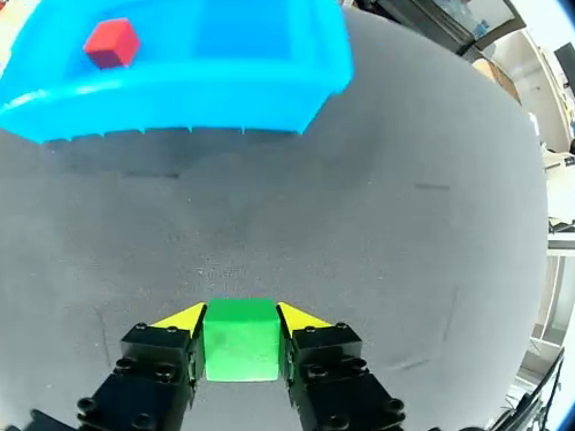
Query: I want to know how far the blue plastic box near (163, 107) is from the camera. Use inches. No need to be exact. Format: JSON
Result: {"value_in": 4}
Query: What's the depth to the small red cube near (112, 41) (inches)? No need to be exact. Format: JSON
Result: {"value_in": 4}
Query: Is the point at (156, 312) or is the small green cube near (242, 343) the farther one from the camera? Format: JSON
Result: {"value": "point at (156, 312)"}
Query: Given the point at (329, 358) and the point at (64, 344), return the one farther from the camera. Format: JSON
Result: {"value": "point at (64, 344)"}
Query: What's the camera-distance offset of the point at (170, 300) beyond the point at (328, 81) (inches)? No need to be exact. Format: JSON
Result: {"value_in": 2}
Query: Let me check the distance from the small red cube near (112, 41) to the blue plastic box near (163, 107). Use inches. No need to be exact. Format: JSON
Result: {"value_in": 3}
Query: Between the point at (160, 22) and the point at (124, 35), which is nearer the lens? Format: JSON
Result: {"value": "point at (124, 35)"}
